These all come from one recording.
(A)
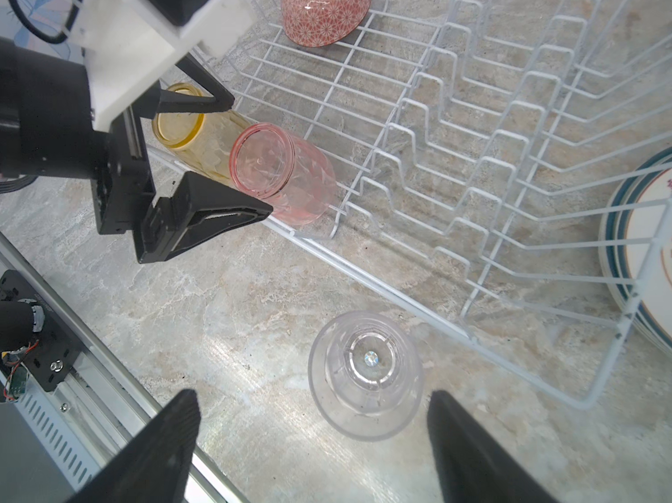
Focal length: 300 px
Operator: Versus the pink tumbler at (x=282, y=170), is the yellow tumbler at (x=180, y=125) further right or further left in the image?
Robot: left
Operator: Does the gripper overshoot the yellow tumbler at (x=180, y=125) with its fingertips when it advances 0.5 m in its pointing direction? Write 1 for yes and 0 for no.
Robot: 1
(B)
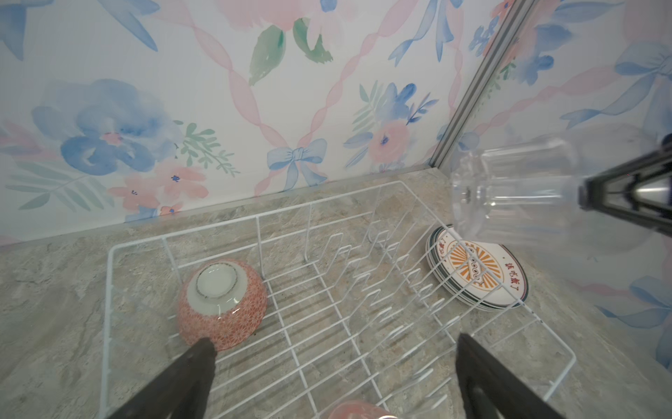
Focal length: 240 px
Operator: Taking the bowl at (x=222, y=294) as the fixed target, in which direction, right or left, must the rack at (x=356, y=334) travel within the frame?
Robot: left
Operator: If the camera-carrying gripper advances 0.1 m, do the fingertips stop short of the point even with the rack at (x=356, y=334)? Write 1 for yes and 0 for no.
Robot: 1
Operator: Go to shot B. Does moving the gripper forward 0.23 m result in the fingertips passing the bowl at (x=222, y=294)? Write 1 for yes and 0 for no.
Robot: 1
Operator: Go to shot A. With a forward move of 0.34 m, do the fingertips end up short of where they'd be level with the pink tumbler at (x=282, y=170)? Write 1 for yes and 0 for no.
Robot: 0
